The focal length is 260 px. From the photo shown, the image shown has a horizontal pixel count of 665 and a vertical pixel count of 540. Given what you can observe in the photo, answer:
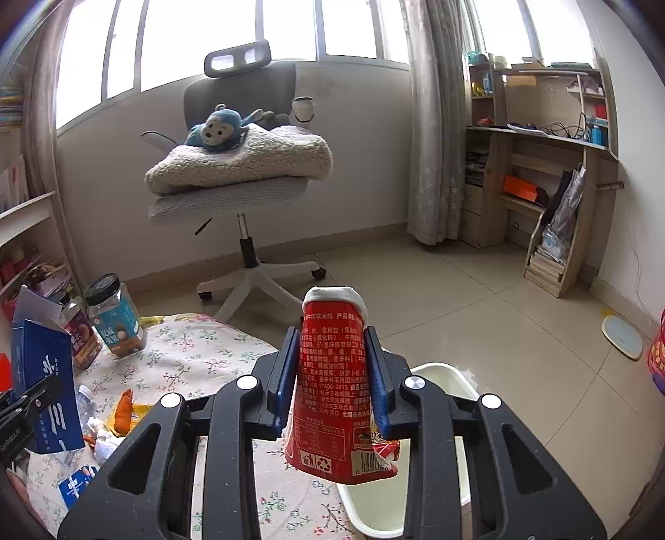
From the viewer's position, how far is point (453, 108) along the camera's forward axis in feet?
3.321

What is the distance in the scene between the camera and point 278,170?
59.6 cm

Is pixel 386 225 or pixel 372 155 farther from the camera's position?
pixel 386 225

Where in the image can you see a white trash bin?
(441, 382)

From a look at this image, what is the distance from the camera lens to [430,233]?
1287mm

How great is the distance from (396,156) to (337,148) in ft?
1.187

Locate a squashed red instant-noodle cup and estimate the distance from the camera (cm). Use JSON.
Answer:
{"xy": [333, 399], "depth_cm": 9.1}

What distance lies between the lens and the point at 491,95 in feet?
3.624

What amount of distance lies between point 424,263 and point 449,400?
4.020ft

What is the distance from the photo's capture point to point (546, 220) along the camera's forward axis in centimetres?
86.0

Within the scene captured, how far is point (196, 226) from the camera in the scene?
1162 mm

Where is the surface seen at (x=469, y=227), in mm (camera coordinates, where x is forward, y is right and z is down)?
(1346, 806, -263)

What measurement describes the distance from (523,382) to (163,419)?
83.0 centimetres

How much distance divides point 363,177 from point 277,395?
1.400 metres

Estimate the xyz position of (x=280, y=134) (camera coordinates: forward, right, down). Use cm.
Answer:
(62.2, -14.2, -37.4)

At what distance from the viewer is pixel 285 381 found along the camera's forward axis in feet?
0.271

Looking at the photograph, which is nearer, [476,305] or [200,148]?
[200,148]

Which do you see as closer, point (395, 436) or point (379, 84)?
point (395, 436)

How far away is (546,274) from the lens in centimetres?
88.8
